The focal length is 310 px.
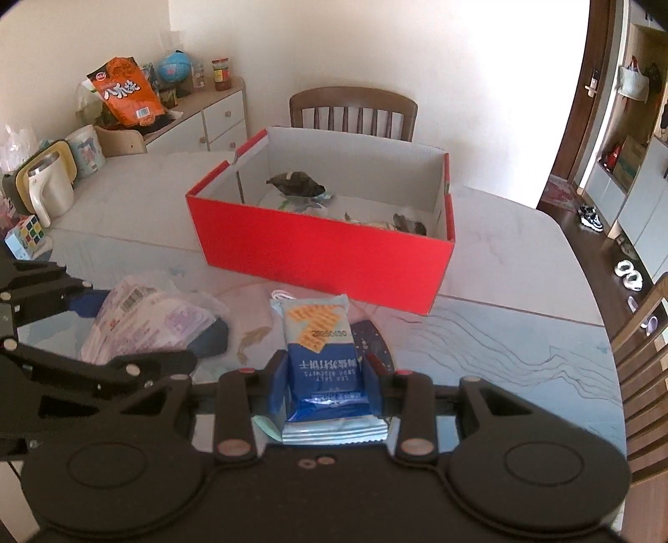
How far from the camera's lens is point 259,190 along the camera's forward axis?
1.527 feet

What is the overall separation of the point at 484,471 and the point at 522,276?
16.22 inches

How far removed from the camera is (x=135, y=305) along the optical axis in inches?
5.74

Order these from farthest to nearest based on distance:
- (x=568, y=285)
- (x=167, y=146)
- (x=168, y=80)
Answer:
(x=168, y=80) > (x=167, y=146) > (x=568, y=285)

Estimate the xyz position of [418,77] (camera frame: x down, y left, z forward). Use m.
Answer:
(-0.733, -0.323, 0.883)

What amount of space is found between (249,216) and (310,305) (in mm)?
165

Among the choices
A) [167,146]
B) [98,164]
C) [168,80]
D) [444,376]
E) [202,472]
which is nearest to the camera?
[202,472]

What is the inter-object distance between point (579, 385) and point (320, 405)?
33.3 cm

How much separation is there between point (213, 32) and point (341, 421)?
1377 mm

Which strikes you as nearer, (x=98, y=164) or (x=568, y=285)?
(x=568, y=285)

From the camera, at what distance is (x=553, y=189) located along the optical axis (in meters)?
2.094

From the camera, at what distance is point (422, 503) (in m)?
0.042

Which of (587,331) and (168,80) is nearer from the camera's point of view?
(587,331)

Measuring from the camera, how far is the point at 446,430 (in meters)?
0.225

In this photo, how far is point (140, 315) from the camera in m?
0.142

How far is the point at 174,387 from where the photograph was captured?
79 millimetres

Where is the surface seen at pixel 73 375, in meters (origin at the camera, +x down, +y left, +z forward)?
(0.036, 0.101, 0.089)

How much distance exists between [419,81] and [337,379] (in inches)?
44.25

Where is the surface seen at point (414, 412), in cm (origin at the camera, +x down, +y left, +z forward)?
(3.1, -2.2, 7.0)

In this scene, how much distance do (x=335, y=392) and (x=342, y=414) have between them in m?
0.011

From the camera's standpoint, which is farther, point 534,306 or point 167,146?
point 167,146

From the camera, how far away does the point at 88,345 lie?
137mm

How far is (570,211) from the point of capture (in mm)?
1923
